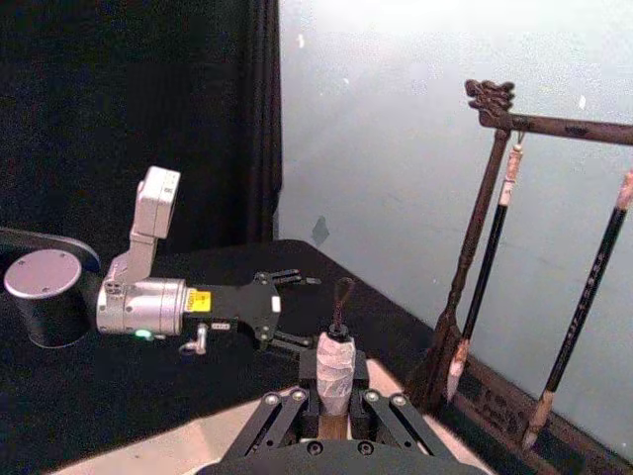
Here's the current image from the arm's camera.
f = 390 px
### Camera distance of the surface at <507, 120>? Measure in m.
0.323 m

### Find the distance between the surface at <111, 312> and the surface at <310, 173>. Measure in m.
0.600 m

### Say whether the surface at <111, 312> is located less than 0.63 m from the camera that shot this.
Yes

### closer one? the surface at <22, 31> / the surface at <304, 425>
The surface at <304, 425>

### What's the camera depth reading for the surface at <604, 351>? Measure in m.
0.429 m

### What's the depth to the surface at <207, 37>? Measure in m.
0.848 m

### Along the viewing direction, how far away is the surface at <310, 173>? Measure in m.
0.887 m

